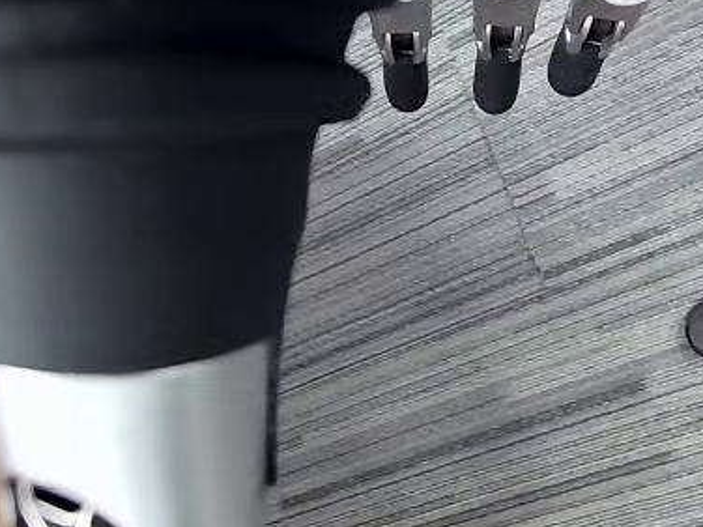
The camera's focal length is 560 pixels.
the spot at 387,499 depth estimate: 62 centimeters
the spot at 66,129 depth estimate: 5 centimeters
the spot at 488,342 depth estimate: 59 centimeters
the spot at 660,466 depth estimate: 51 centimeters
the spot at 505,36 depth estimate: 16 centimeters
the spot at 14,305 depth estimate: 5 centimeters
